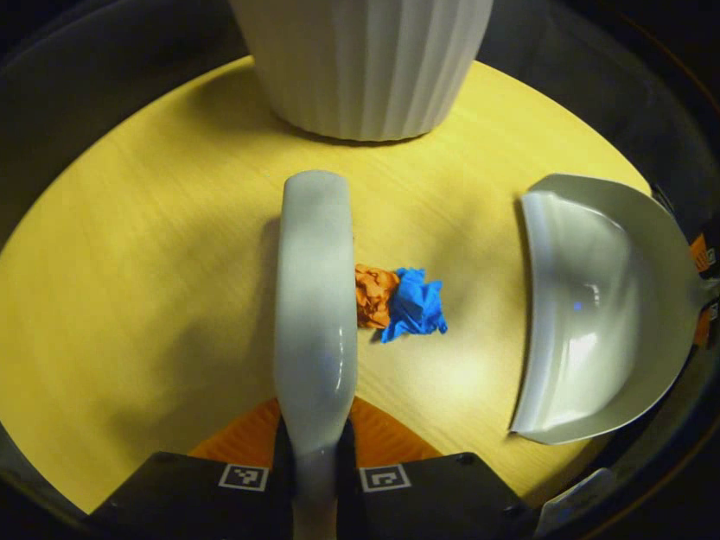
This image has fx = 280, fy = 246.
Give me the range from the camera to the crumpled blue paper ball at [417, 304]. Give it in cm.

about 14.8 cm

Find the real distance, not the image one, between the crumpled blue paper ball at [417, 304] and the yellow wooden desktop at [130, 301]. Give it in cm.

about 19.3 cm

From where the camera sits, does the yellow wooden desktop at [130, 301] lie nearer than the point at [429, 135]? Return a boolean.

true

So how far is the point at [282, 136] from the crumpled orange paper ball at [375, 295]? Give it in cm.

about 17.4 cm

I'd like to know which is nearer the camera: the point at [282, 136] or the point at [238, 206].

the point at [238, 206]

